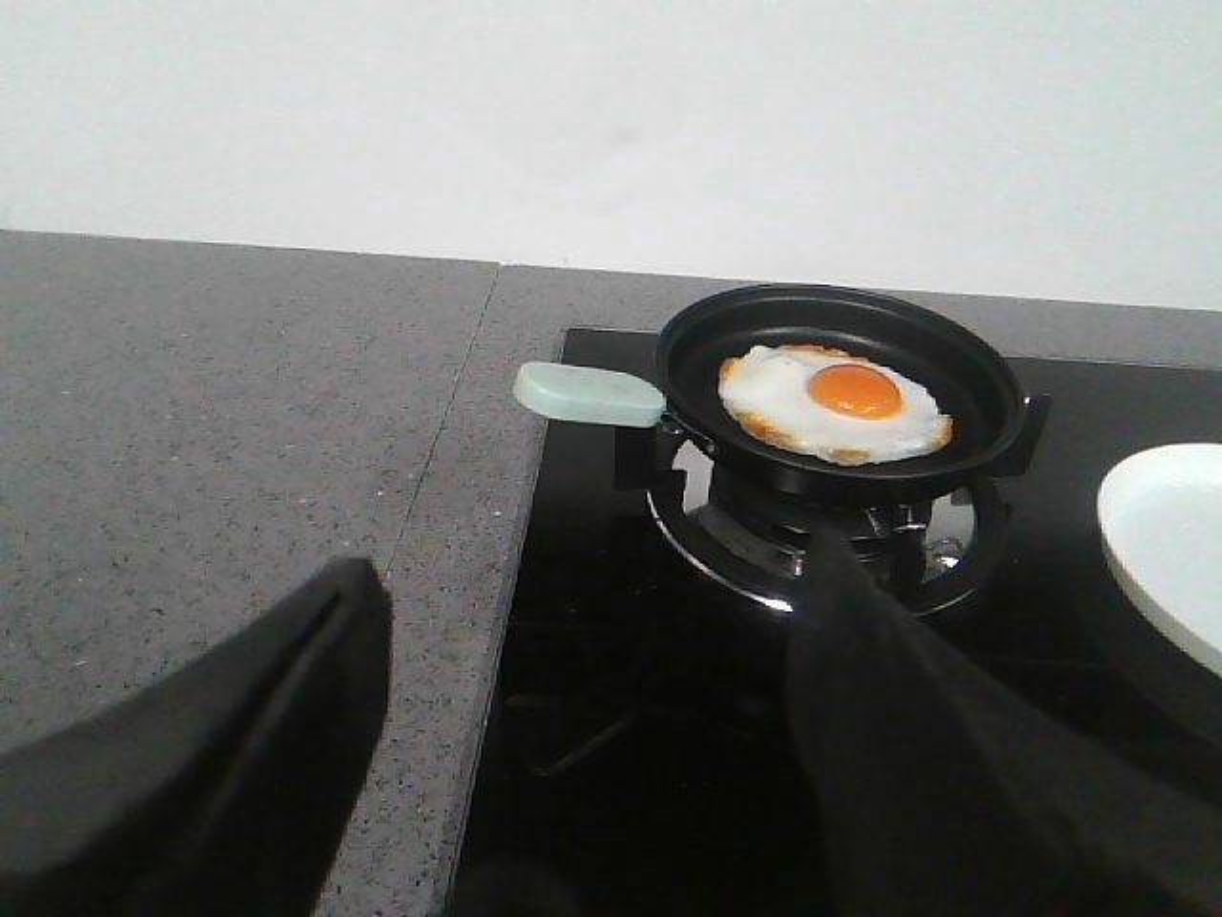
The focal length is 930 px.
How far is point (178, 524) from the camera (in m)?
0.459
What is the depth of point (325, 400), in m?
0.554
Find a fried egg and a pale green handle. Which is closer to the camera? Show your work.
Fried egg: at (833, 405), depth ≈ 42.5 cm
Pale green handle: at (558, 390), depth ≈ 34.9 cm
Depths: 34.9 < 42.5
Closer to the camera: pale green handle
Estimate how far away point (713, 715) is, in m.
0.373
